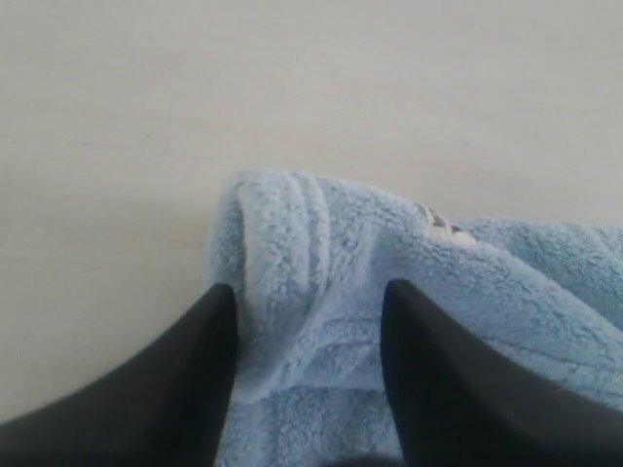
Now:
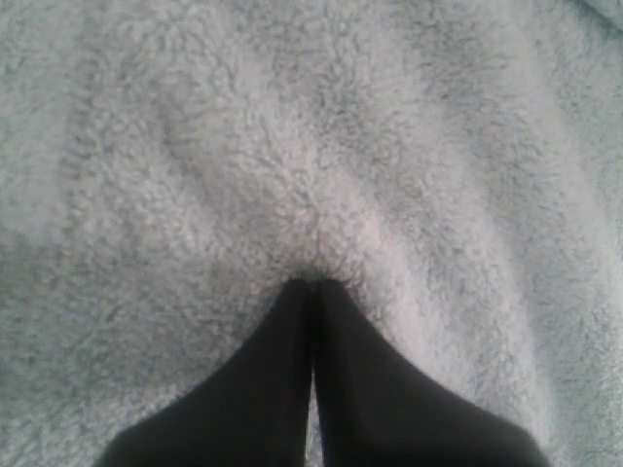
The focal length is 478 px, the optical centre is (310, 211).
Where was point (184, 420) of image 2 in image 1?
on the gripper
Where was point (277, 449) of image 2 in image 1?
on the gripper
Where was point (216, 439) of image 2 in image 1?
on the gripper
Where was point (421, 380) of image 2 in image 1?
on the gripper
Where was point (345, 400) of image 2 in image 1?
on the gripper
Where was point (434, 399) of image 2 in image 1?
on the gripper
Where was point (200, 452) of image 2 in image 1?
on the gripper
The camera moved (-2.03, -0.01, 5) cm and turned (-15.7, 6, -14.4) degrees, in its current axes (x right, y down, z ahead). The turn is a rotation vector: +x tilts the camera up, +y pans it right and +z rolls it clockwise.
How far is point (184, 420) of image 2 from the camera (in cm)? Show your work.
In image 1: it moves with the camera, so can't triangulate
Estimated depth ≈ 5.8 cm
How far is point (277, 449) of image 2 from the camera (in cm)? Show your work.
In image 1: it moves with the camera, so can't triangulate
Estimated depth ≈ 5.1 cm
